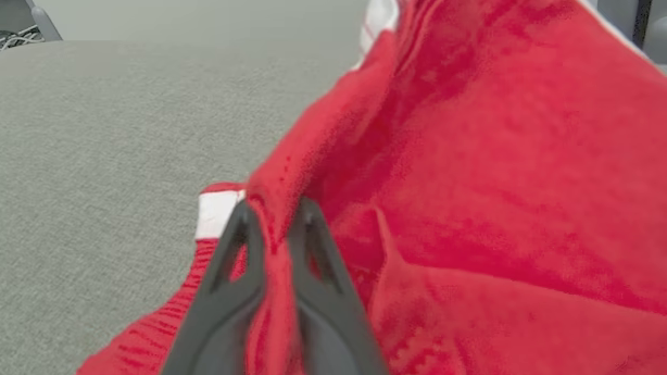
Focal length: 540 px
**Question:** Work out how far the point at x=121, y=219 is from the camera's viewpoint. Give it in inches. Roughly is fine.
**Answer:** Looks like 11 in.

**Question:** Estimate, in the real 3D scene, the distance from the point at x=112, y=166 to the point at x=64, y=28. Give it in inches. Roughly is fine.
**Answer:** ~35 in

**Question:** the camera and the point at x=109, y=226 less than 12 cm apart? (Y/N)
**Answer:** N

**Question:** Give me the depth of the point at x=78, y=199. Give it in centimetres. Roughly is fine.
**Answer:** It's about 29 cm away.

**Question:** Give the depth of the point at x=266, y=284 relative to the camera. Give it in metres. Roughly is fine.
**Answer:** Depth: 0.08 m.

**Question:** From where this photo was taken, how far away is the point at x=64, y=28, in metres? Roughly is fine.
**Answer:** 1.03 m from the camera.

